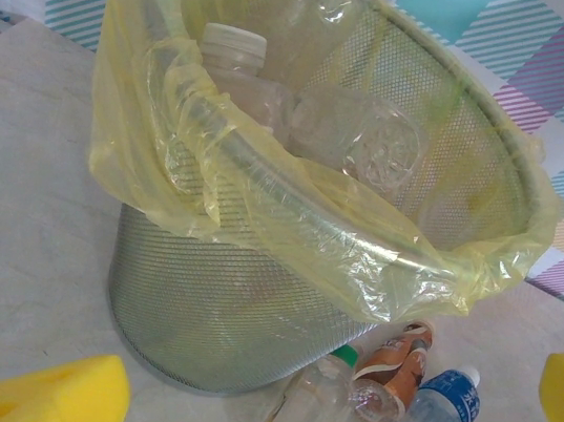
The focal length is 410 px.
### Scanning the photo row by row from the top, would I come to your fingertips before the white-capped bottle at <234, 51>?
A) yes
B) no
B)

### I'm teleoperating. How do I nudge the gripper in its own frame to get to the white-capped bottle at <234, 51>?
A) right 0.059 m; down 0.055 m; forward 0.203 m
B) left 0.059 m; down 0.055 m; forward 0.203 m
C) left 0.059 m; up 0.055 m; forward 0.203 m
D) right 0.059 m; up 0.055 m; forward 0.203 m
C)

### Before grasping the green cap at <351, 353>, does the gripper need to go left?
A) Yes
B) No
B)

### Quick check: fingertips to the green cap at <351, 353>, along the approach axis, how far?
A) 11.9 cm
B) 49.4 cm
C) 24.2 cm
C)

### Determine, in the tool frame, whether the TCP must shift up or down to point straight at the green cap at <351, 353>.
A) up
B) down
B)

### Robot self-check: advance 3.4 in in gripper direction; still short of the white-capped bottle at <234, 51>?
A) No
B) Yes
B)

